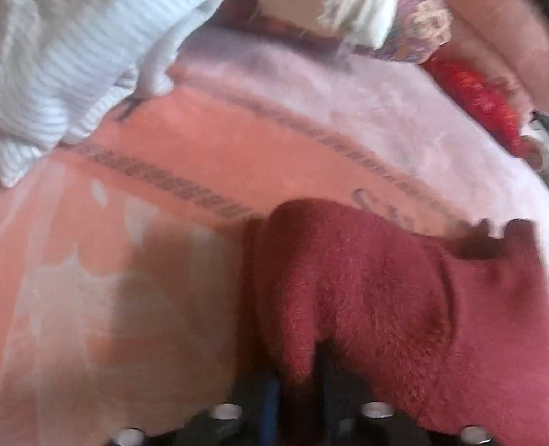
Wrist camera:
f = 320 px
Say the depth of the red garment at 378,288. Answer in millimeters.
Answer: 135 millimeters.
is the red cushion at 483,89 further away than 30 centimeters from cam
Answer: Yes.
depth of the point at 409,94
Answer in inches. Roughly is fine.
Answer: 16 inches.
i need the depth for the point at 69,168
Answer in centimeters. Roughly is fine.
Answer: 17 centimeters.
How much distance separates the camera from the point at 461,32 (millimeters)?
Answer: 495 millimeters.
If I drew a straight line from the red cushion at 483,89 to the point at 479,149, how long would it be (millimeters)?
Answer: 187 millimeters.
